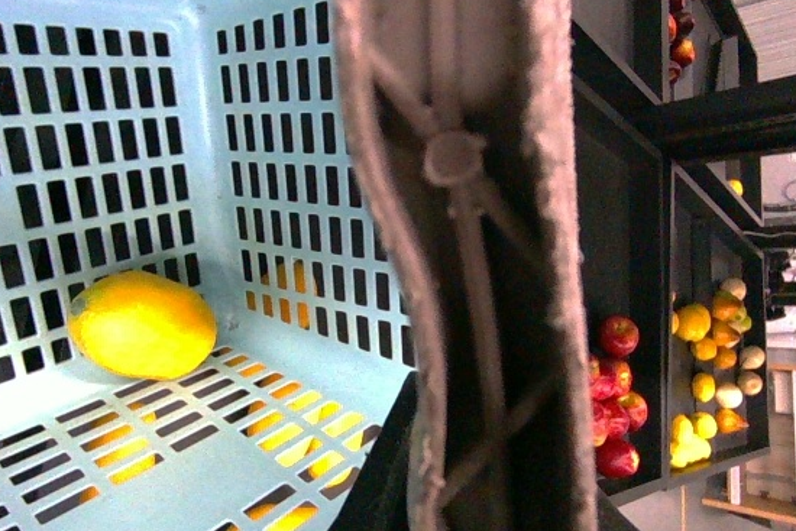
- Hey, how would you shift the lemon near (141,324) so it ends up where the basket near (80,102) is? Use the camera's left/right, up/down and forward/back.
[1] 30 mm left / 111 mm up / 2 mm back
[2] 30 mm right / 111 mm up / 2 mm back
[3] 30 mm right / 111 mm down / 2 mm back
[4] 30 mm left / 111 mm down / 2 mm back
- [1] 30 mm left / 111 mm up / 2 mm back
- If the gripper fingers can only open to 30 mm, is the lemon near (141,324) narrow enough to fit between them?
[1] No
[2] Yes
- [1] No
